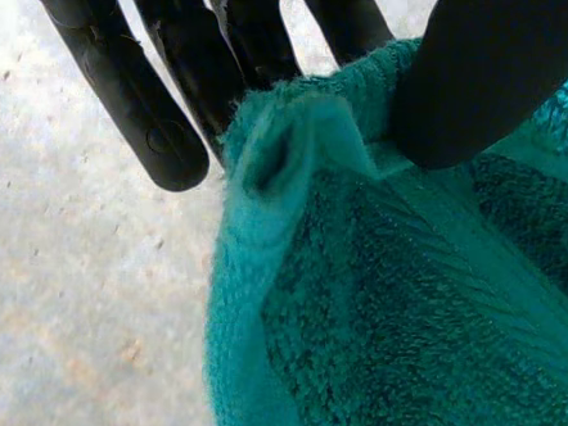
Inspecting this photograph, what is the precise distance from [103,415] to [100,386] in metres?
0.03

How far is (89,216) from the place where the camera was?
666 millimetres

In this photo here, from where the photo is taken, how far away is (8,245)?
646mm

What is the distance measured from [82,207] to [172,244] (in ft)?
0.41

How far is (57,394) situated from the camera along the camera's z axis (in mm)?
634

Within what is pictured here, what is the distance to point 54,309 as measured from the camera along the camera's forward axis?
64.5cm

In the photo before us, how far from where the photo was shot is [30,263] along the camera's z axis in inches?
25.48

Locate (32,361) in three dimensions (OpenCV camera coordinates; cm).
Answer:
(-30.5, 18.0, 63.4)

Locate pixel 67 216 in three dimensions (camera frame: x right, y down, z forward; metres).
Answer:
(-0.279, 0.004, 0.662)

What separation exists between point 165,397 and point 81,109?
39.2 cm

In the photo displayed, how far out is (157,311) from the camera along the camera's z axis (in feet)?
2.19

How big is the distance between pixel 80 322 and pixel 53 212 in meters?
0.14

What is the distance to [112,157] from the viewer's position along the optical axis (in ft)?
2.23

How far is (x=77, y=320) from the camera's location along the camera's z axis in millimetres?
648

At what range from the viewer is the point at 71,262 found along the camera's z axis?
656 millimetres

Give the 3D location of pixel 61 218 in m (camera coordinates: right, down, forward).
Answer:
(-0.286, 0.007, 0.660)
